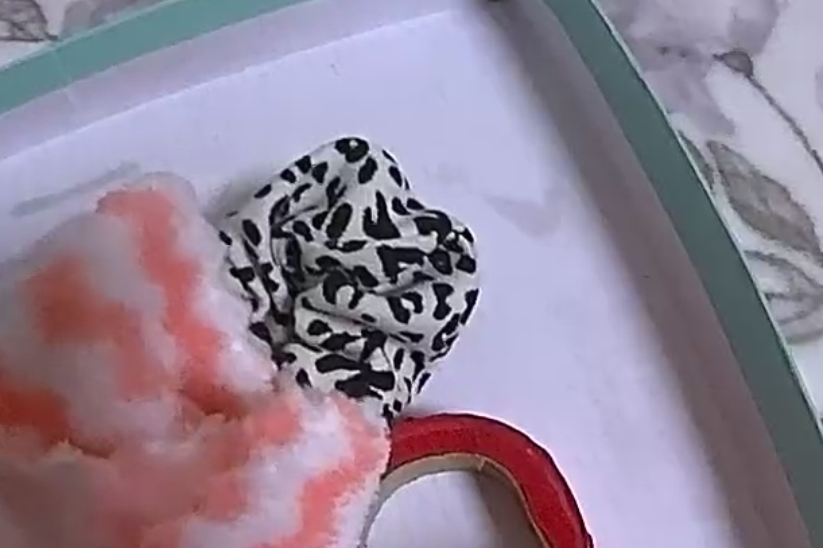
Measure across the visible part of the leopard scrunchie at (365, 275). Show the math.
Real span ≈ 5.0 cm
Opposite edges: (256, 186), (441, 360)
Span in the image = √((441 − 256)² + (360 − 186)²) = 254 px
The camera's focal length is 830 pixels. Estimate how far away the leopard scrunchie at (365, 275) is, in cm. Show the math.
Depth = focal length × real span ÷ span in the image = 830 × 5.0 ÷ 254 = 16.3 cm
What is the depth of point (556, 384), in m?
0.175
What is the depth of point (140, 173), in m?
0.201
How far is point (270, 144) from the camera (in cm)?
20.0
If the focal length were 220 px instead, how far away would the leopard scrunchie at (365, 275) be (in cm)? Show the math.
Depth = focal length × real span ÷ span in the image = 220 × 5.0 ÷ 254 = 4.3 cm
